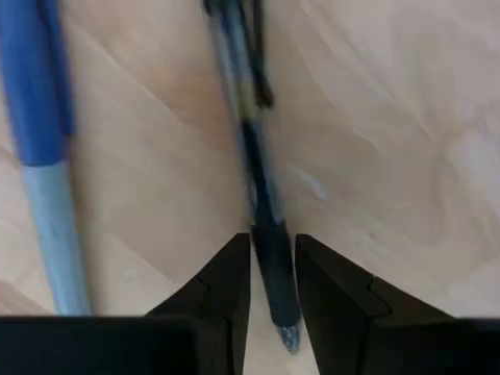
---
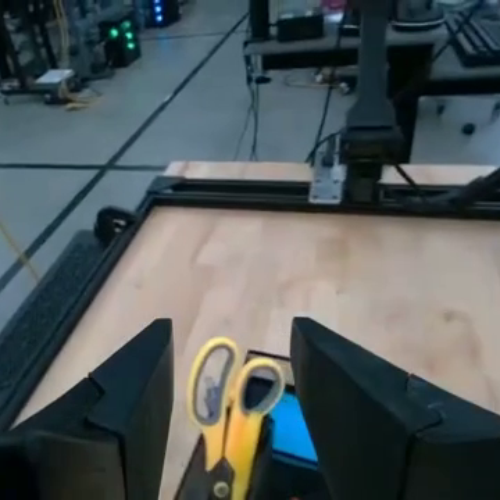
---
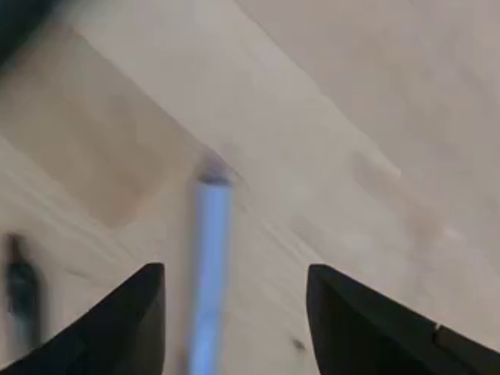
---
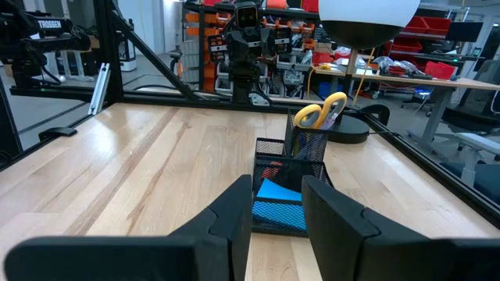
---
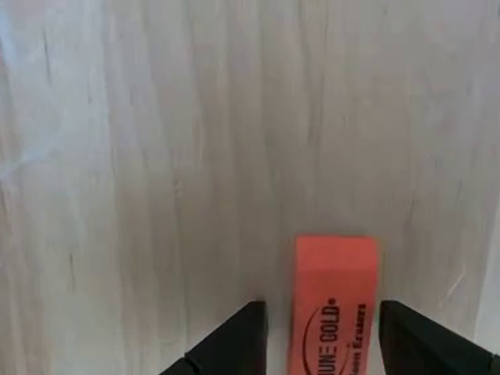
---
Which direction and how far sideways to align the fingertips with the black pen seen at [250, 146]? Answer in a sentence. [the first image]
I need to move sideways to line up with the black pen seen at [250, 146], and the move is 0.3 inches to the left.
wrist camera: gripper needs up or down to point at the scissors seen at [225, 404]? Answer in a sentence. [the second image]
To line up on the scissors seen at [225, 404], the camera view shows the gripper should go down.
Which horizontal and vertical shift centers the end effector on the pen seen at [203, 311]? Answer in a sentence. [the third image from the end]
The in-plane displacement between the gripper axis and the pen seen at [203, 311] amounts to 0.2 inches to the left and 2.3 inches down.
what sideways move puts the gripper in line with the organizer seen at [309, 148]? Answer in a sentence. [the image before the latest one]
Lining my fingers up with the organizer seen at [309, 148] takes a sideways move of 2.9 inches to the right.
